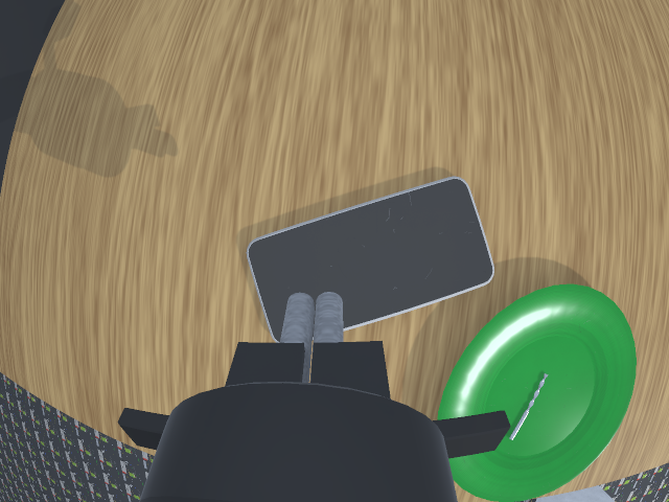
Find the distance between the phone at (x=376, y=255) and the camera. 0.198 m.
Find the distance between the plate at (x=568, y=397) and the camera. 0.187 m.
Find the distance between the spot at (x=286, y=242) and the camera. 0.203 m.
